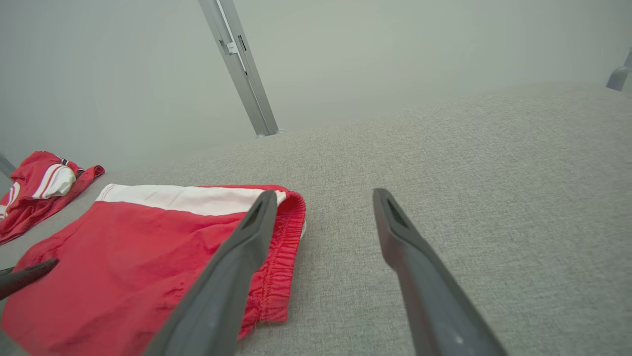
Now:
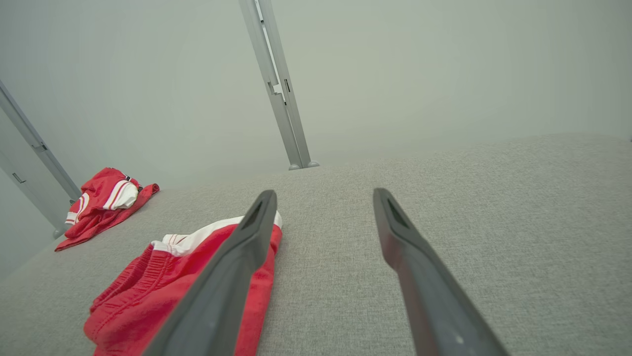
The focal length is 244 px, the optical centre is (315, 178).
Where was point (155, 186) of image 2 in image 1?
[98, 168]
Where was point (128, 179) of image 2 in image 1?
[64, 162]
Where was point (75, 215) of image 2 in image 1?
[4, 209]
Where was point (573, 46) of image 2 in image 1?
out of view
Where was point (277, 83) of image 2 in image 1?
[231, 41]
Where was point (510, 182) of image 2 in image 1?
[485, 135]
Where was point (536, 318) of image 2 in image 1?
[516, 292]
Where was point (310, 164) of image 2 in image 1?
[278, 132]
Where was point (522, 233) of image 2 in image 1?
[499, 192]
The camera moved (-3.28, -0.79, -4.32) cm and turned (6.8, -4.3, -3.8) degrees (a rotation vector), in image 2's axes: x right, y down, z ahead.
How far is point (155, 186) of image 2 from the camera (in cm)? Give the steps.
In image 1: (98, 168)
Lens distortion: too large to triangulate
Estimated depth ≈ 56.6 cm
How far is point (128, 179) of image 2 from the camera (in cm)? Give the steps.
In image 1: (64, 162)
Lens distortion: too large to triangulate
Estimated depth ≈ 52.7 cm
